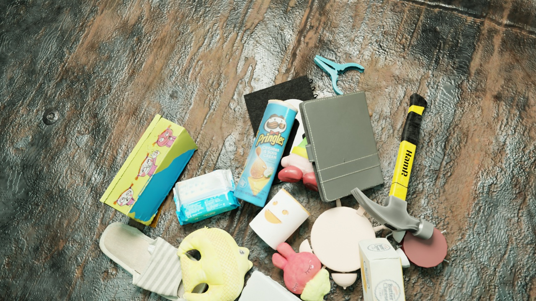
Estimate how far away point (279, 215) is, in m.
0.774
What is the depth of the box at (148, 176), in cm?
84.5
